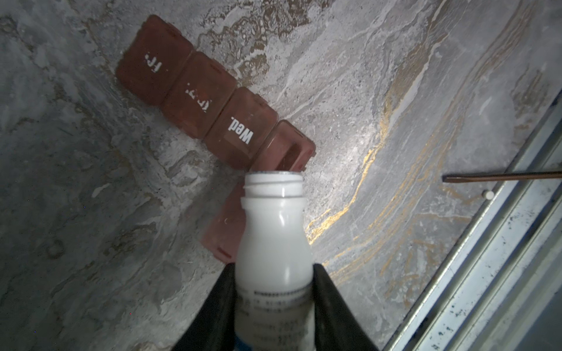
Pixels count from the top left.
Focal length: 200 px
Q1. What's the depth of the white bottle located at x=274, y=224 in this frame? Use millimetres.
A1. 76

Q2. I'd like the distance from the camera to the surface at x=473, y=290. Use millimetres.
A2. 155

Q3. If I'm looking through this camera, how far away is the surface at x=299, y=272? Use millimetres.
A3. 74

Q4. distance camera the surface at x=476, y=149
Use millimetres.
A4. 145

